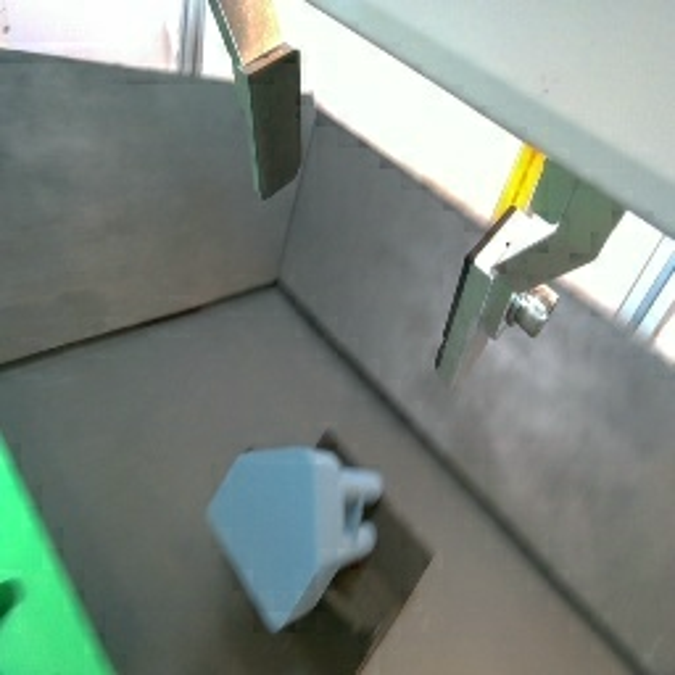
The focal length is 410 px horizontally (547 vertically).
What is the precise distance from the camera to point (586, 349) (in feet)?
1.425

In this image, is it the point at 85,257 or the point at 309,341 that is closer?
the point at 85,257

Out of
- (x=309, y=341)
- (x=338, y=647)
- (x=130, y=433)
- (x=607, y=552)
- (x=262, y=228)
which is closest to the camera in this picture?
(x=338, y=647)

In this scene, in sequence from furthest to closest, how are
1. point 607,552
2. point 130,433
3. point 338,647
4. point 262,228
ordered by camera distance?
point 262,228
point 607,552
point 130,433
point 338,647

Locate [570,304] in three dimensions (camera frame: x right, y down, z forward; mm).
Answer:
(266, -30, 452)

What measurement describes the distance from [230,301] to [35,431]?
0.238 m

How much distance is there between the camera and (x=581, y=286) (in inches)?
20.82

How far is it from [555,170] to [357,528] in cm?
23.4

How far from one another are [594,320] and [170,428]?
1.448 ft

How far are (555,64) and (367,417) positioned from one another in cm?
40.9

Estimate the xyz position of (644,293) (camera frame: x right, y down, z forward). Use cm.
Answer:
(35.6, -3.9, 46.1)

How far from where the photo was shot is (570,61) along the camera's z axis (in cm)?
6.0

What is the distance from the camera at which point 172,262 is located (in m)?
0.461

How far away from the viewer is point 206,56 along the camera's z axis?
928 mm

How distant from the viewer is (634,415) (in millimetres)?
405

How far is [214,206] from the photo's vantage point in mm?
504

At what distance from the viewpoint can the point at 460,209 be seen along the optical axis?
20.55 inches

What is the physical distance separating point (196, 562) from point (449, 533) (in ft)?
0.753

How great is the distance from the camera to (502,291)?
0.105 metres

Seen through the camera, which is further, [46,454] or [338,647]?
[46,454]

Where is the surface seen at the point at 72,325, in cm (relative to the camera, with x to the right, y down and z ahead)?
(-24.3, -1.0, 38.7)

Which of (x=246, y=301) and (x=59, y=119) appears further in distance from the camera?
(x=246, y=301)

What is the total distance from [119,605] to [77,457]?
0.339 feet
